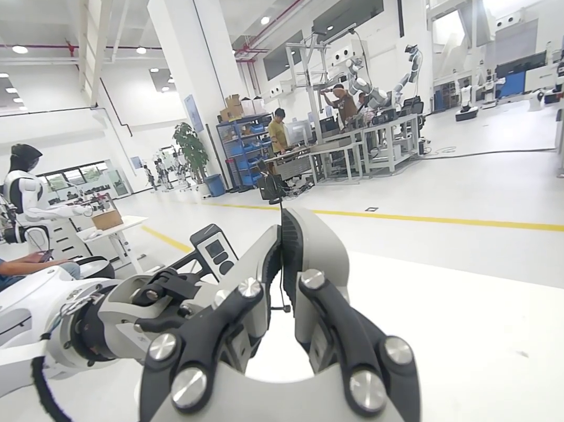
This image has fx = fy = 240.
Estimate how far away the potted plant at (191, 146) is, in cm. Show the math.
True size ≈ 127.5 cm
Opposite edges: (179, 124), (206, 174)
Apparent size = sqrt((206 - 179)^2 + (174 - 124)^2) = 57 px
Distance from the camera = focal length * true size / apparent size = 240 * 127.5 / 57 = 536.8 cm
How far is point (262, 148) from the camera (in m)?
4.844
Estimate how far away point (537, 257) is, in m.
1.424
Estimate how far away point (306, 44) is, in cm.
407.5
